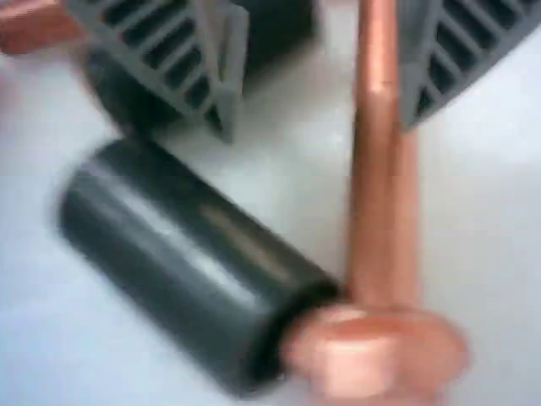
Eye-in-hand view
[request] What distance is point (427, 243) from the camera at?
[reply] 16.0 centimetres.
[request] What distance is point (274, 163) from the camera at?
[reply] 14.1 centimetres.
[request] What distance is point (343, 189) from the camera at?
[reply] 14.8 centimetres.
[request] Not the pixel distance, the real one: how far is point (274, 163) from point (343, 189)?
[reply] 2.9 centimetres.
